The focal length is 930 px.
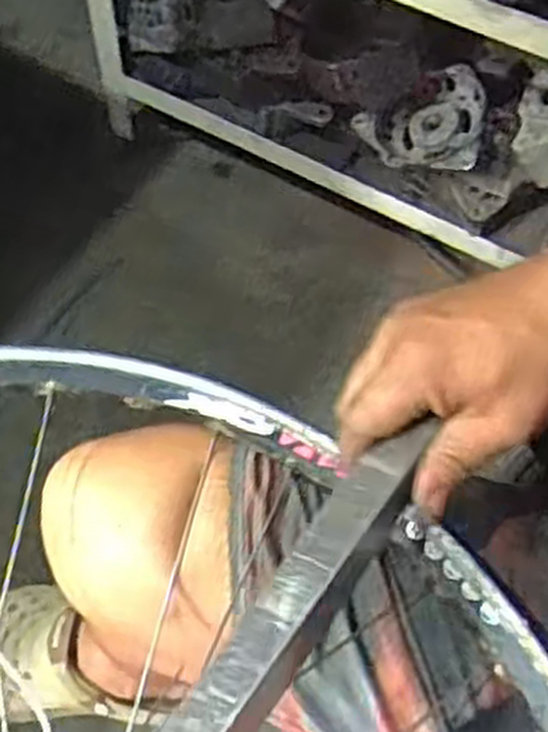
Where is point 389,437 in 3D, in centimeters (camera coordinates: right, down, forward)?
(5.5, 3.3, 45.2)

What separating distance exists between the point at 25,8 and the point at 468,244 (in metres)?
0.869

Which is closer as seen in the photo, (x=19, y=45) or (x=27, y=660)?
(x=27, y=660)

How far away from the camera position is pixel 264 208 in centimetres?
127.5

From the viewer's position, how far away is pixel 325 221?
125.7 centimetres

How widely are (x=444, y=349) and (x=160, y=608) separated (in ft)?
0.638

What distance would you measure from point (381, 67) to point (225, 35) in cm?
21.1

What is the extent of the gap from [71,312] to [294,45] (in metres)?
0.420

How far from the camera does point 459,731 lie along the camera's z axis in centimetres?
50.2

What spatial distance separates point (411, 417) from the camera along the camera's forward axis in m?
0.446

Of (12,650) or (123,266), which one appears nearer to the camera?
(12,650)

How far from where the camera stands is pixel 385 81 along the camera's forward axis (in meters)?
0.999

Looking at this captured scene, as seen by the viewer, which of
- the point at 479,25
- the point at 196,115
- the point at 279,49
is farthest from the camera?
the point at 196,115

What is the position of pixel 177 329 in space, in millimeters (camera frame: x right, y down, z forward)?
(-121, -47, 1163)

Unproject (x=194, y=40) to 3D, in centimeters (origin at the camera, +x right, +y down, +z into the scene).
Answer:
(-9.9, -40.6, 112.1)

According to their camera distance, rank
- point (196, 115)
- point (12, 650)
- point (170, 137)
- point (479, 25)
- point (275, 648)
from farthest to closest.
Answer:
point (170, 137), point (196, 115), point (12, 650), point (479, 25), point (275, 648)

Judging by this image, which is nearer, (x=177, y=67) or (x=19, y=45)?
(x=177, y=67)

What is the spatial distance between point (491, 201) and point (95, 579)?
73.1 centimetres

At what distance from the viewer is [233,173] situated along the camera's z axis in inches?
52.28

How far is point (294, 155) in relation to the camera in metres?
1.157

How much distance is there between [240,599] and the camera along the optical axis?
47.1 cm

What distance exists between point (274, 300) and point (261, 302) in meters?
0.017

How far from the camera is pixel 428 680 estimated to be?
49.8cm
